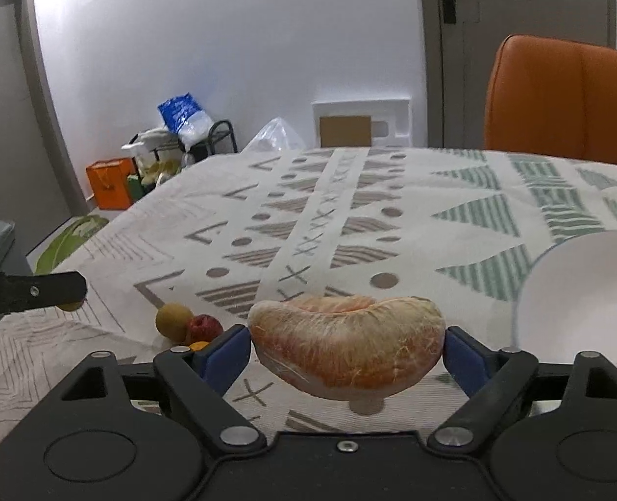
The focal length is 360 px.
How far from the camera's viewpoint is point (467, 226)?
0.278 meters

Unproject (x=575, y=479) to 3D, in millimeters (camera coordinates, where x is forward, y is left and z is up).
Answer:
(36, -39, -36)

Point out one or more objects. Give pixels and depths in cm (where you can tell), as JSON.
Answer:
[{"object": "yellow-brown fruit", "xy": [173, 322], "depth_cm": 22.3}, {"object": "small orange", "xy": [199, 346]}, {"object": "wrapped pomelo segment", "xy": [347, 346], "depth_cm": 11.0}, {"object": "white bowl", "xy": [582, 282], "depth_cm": 17.7}, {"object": "orange chair", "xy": [582, 106], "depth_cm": 51.7}]

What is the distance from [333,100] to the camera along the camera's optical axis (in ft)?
5.215

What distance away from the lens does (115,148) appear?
7.140 ft

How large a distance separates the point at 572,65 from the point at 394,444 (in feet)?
2.500

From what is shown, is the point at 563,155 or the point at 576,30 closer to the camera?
the point at 563,155

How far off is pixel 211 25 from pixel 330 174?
162.1 centimetres

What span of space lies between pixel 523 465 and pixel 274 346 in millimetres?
89

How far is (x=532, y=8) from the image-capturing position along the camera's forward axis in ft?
3.399

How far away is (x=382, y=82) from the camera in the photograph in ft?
4.811

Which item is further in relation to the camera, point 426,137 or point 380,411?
point 426,137

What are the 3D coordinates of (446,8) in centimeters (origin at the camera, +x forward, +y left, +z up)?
(118.1, -54.0, 99.9)

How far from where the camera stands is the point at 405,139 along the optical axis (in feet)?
5.101

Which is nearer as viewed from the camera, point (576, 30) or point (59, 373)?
point (59, 373)

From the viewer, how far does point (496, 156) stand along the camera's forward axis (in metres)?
0.392

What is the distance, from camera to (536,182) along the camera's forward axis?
0.316 m

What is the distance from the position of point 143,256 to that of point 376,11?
1.469m
